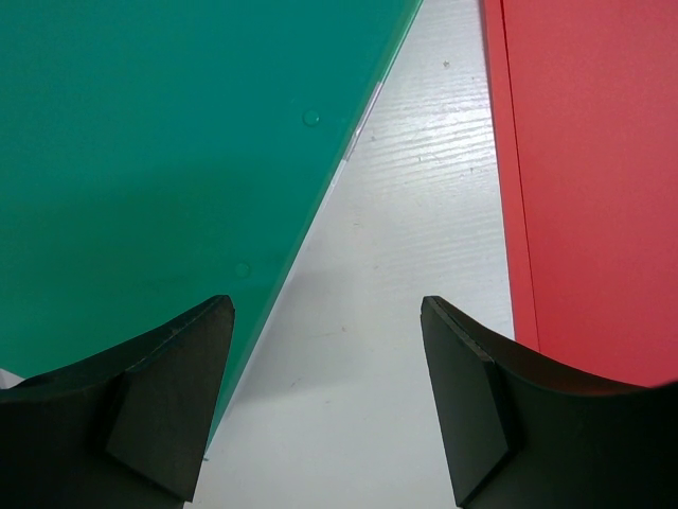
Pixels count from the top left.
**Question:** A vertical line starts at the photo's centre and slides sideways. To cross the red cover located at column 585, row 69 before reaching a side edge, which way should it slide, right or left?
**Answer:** right

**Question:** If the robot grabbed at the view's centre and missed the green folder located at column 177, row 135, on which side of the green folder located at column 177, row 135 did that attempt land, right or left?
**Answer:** right

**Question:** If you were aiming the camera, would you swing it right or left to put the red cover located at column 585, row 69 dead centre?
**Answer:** right

